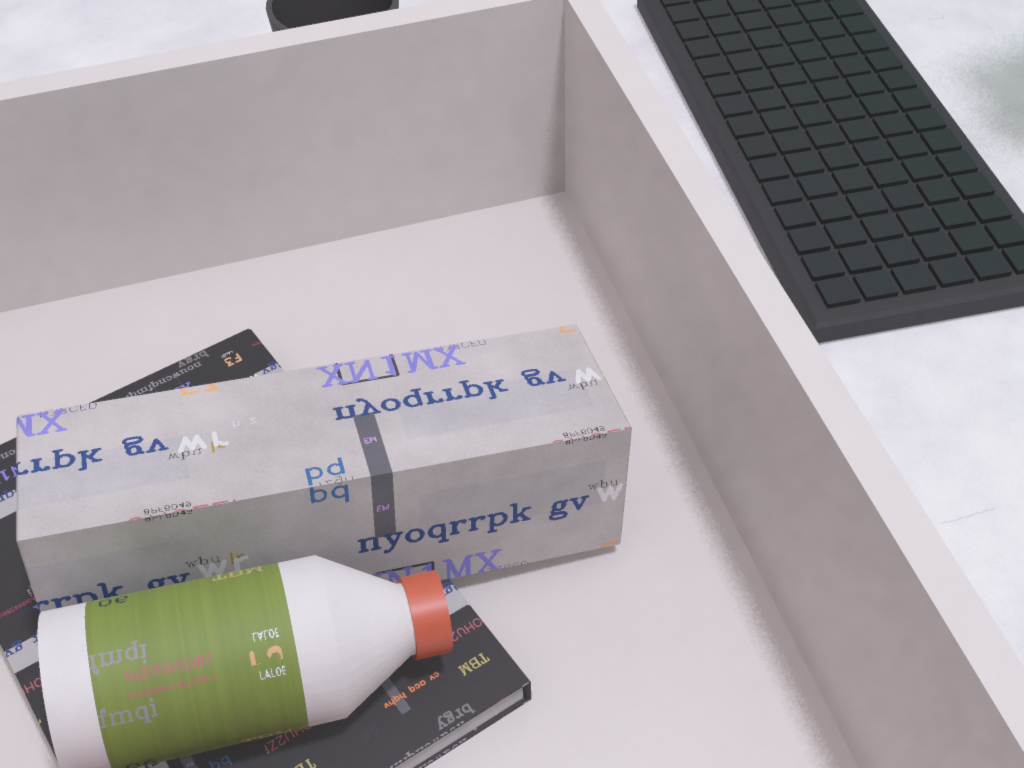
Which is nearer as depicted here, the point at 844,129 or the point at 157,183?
the point at 157,183

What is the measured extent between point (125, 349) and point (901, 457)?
36.1 centimetres

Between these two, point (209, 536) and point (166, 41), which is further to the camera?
point (166, 41)

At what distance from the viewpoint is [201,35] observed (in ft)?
2.686

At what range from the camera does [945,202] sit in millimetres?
667

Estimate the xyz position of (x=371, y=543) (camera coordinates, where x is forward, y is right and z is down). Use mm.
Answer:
(496, -53, 60)

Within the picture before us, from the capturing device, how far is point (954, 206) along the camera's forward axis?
0.661 meters

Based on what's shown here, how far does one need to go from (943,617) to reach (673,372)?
22.2 cm

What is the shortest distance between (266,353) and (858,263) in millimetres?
284

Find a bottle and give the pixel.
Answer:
(228, 658)

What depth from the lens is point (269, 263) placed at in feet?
2.198

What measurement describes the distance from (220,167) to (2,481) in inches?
6.96

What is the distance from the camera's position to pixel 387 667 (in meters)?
0.461

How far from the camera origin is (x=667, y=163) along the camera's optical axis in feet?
1.731

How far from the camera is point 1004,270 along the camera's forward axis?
2.063 ft

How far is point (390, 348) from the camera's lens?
0.627 meters

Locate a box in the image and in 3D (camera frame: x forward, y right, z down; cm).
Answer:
(329, 470), at (47.7, -6.6, 3.1)

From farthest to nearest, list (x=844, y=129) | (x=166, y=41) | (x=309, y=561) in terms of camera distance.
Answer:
1. (x=166, y=41)
2. (x=844, y=129)
3. (x=309, y=561)

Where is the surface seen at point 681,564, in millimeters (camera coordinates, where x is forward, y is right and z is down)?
(538, 69, 73)
